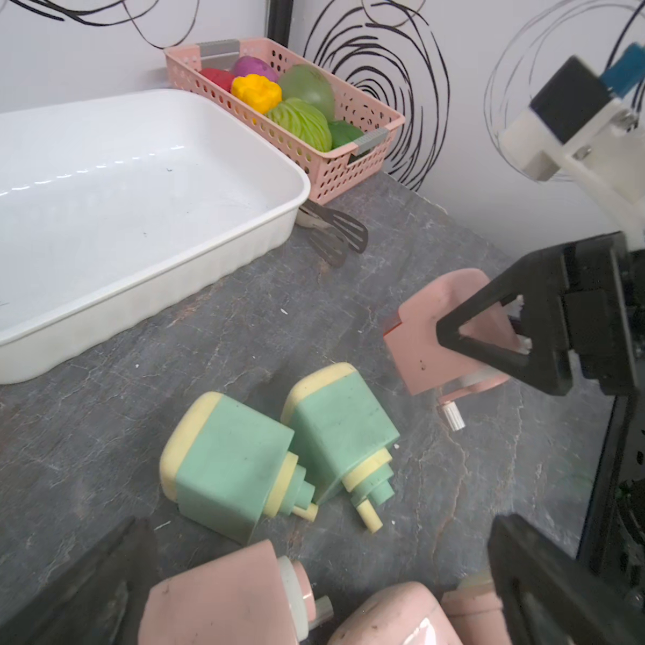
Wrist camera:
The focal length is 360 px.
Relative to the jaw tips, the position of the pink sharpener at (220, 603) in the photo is lower.
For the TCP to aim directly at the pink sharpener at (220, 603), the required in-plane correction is 44 mm left and 89 mm down.
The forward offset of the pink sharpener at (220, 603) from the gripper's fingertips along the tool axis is 29 mm.
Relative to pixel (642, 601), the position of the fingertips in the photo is higher.
